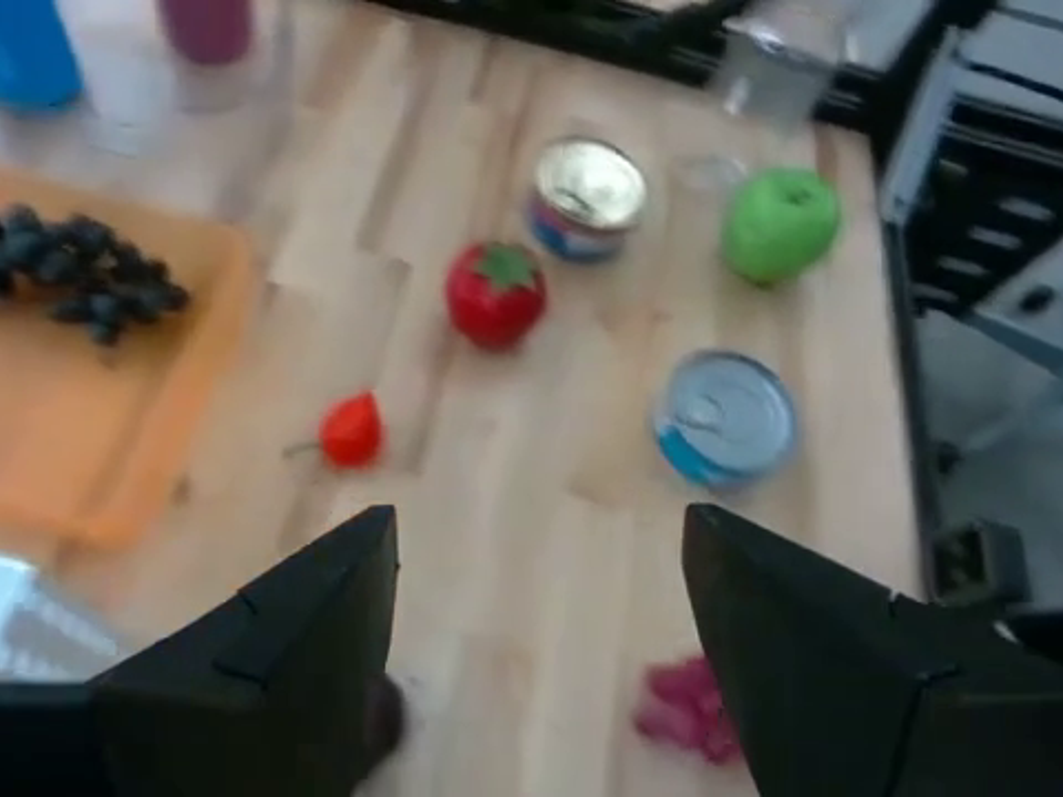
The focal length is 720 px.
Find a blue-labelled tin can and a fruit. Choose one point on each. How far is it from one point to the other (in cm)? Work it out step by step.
Blue-labelled tin can: at (723, 419), depth ~ 44.5 cm
Fruit: at (497, 286), depth ~ 43.0 cm
Offset across the image ~ 16.2 cm
Depth offset = 44.5 - 43.0 = 1.5 cm
Straight-line distance = sqrt(offset across the image**2 + depth offset**2) = sqrt(16.2**2 + 1.5**2) = 16.3 cm
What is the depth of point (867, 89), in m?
0.65
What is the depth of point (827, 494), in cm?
46.4
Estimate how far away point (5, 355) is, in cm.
42.3
